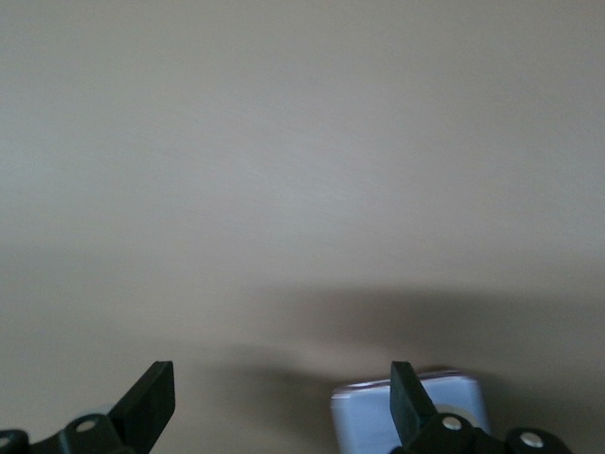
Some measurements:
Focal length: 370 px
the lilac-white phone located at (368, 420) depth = 8.1 inches
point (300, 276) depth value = 8.6 inches
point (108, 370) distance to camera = 9.3 inches
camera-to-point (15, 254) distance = 9.7 inches
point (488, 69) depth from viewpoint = 8.0 inches
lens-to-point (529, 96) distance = 7.9 inches
